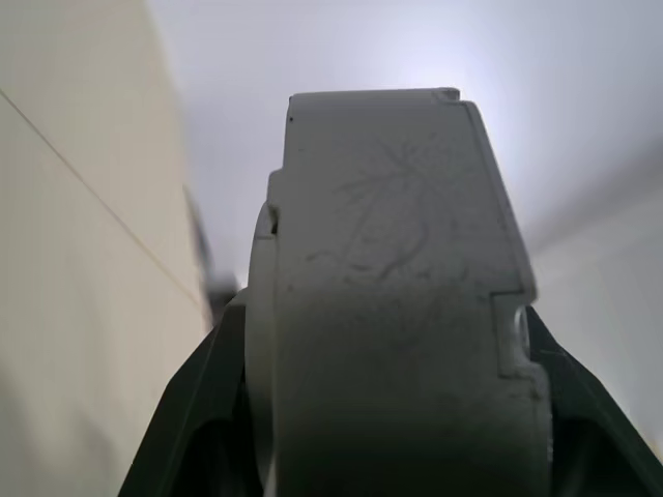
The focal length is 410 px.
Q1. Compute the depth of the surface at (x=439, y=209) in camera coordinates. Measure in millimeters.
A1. 63 mm

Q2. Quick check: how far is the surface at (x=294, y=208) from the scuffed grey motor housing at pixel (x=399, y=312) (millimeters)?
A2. 23 mm

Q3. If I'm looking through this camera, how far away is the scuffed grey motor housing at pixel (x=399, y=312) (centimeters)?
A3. 5.8 cm

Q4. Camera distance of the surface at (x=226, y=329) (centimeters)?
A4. 7.4 cm

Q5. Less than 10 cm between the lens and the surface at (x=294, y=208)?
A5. yep

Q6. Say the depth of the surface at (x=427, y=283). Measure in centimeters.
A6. 5.9 cm

